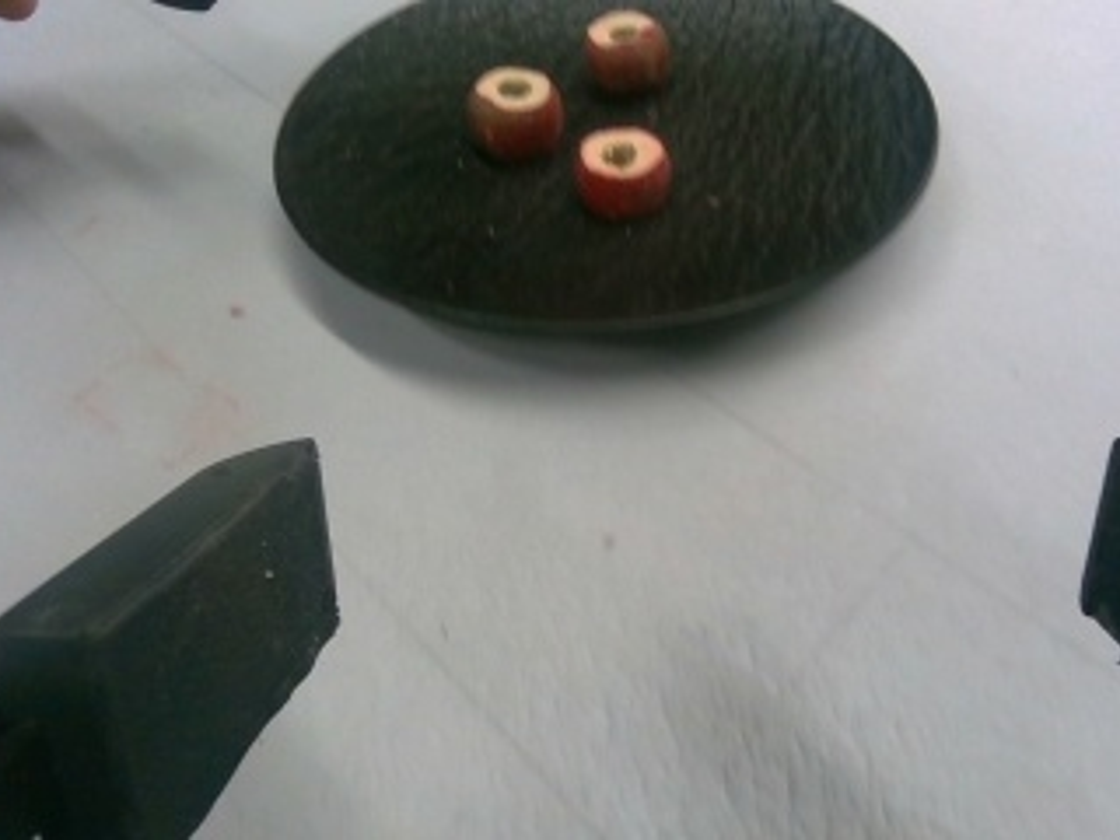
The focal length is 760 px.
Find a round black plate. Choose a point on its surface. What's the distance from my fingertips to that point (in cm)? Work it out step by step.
Where the fingertips would meet: at (696, 463), depth ≈ 11.2 cm
Round black plate: at (792, 113), depth ≈ 25.5 cm
Ahead = object depth − fingertip depth = 25.5 − 11.2 = 14.3 cm
Right of the fingertips ≈ 4.4 cm
Down from the fingertips ≈ -10.9 cm
Total distance = √(ahead² + right² + down²) = √(14.3² + 4.4² + (-10.9)²) = 18.5 cm
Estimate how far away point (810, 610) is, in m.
0.164
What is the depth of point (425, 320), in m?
0.222
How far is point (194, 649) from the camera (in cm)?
6.3
